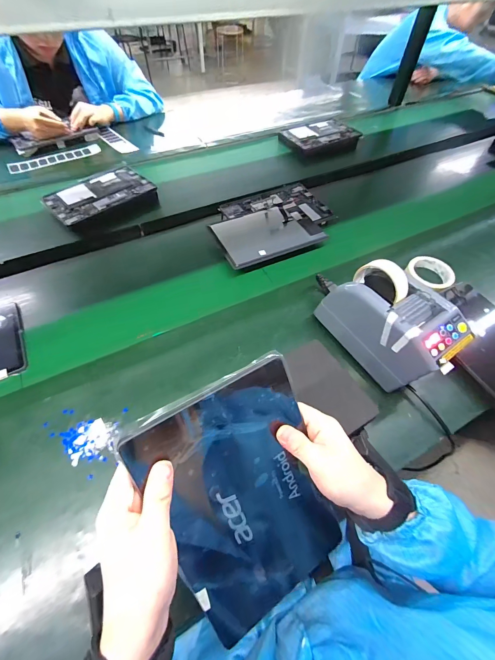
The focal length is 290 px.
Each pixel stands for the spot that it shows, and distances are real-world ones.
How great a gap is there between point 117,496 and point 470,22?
2228mm

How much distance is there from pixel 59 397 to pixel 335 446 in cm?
44.3

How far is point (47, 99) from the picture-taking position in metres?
1.02

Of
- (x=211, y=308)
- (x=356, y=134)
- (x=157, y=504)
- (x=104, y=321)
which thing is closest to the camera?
(x=157, y=504)

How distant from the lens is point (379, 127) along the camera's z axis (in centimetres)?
128.0

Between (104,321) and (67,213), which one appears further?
(67,213)

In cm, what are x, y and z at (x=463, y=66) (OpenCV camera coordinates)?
(100.2, -122.1, 134.2)

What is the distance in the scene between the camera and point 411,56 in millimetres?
1115

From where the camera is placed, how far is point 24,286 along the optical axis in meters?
0.60

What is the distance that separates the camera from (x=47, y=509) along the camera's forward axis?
397mm

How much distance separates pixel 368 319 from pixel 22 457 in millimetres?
574

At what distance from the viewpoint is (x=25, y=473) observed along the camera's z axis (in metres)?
0.43

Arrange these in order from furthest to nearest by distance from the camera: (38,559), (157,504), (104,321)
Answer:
(104,321) > (38,559) > (157,504)

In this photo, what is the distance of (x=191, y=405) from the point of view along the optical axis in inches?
10.20

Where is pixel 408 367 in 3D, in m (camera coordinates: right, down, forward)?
(0.239, 0.055, 0.431)

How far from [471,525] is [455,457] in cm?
99.4

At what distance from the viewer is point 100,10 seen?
0.721 feet

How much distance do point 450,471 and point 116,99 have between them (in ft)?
6.11

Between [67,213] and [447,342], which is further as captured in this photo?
[67,213]

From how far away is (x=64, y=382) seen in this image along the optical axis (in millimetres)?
504

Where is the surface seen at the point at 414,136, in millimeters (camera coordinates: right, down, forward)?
(808, -931, 1399)

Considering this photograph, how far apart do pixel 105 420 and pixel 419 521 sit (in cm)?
43.5
